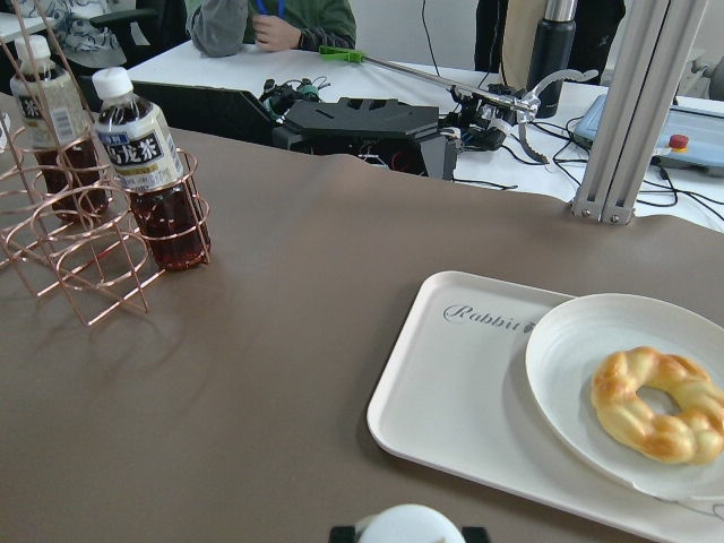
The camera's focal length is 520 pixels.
<question>Depth to the spot at (347, 365), please.</question>
<answer>0.481 m.</answer>
<question>Of the spot at (249, 343) and the spot at (325, 24), which one is farther from the camera?</question>
<answer>The spot at (325, 24).</answer>
<question>The spot at (183, 384) is how far from the camera?</question>
<answer>0.472 m.</answer>
<question>What's the depth of the spot at (369, 403) in this frame?</question>
<answer>0.450 m.</answer>
<question>Compute the depth of the spot at (100, 129) in camera coordinates.</question>
<answer>0.472 m.</answer>
<question>how far away is the spot at (639, 381) from the camera in this shot</question>
<answer>0.429 m.</answer>
